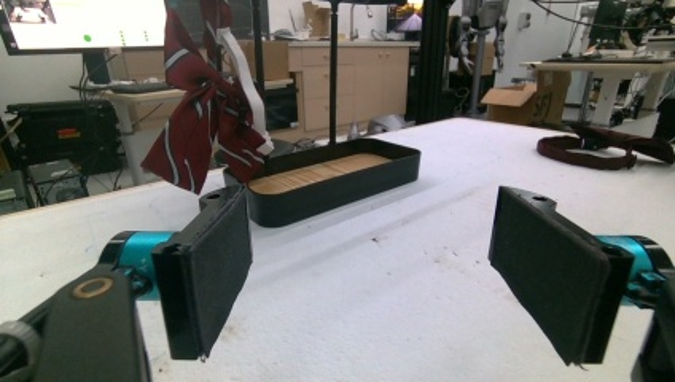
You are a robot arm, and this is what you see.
| distance camera to the spot at pixel <515, 37> | 376 cm |
| the spot at pixel <580, 180> distance from viewpoint | 38 cm |
| point-to-point distance the spot at pixel <580, 180>–the spot at pixel <85, 67> | 185 cm |
